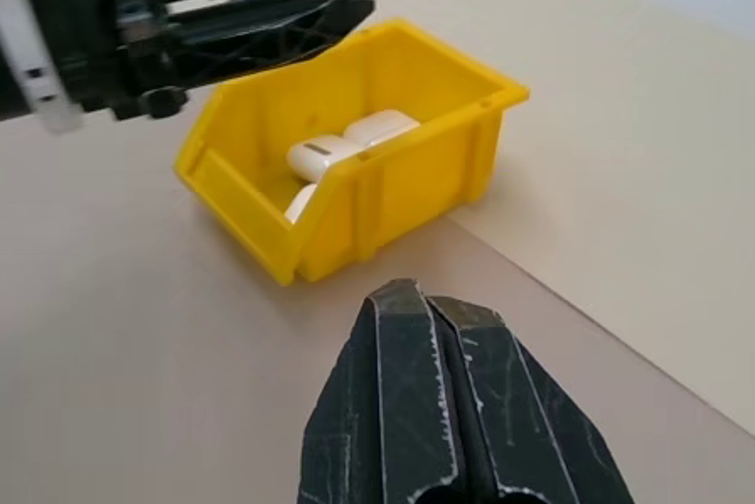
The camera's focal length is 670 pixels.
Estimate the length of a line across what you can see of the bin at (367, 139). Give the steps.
True size ≈ 18.2 cm
Endpoints: (209, 208), (509, 79)
Apparent size = √((509 - 209)² + (208 - 79)²) = 327 px
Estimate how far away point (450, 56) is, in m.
0.392
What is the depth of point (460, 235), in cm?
40.1
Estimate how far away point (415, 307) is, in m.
0.079
